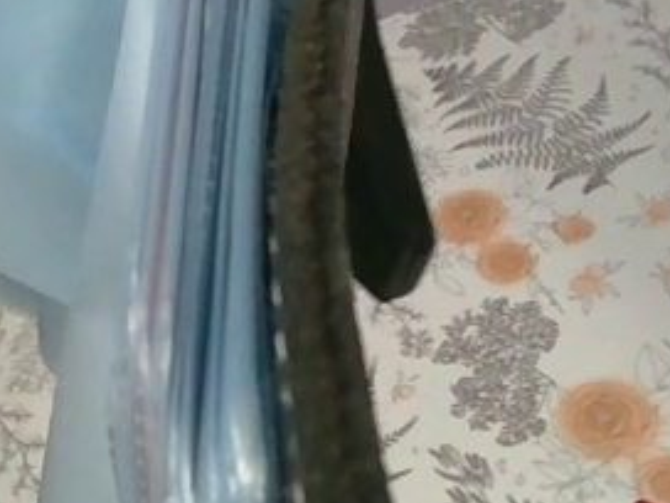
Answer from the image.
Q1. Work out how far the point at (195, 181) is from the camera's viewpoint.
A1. About 0.076 m

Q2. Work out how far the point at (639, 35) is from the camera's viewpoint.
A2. About 0.655 m

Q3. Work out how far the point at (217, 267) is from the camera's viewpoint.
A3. About 0.076 m

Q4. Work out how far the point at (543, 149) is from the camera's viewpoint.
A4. About 0.608 m

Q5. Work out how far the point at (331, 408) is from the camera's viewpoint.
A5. About 0.067 m

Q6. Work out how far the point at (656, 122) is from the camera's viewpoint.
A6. About 0.600 m

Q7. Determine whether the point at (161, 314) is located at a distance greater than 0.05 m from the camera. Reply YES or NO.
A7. YES

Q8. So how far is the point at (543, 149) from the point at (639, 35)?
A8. About 0.108 m

